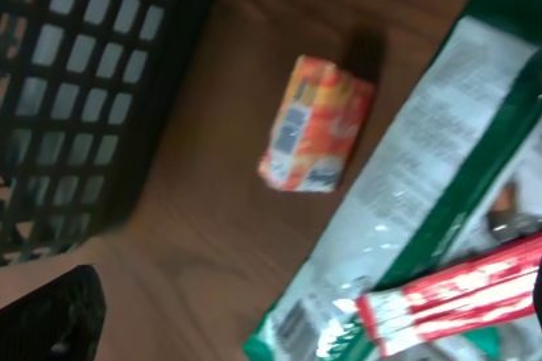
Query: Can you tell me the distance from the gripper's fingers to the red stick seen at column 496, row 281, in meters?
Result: 0.128
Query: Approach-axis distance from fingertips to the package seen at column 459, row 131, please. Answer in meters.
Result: 0.132
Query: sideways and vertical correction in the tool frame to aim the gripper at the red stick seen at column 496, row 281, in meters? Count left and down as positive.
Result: (-0.082, 0.063)
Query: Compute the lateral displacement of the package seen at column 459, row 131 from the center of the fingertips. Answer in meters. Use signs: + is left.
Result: -0.076
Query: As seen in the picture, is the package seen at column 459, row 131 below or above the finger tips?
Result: above
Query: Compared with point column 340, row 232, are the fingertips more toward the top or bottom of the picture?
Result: bottom
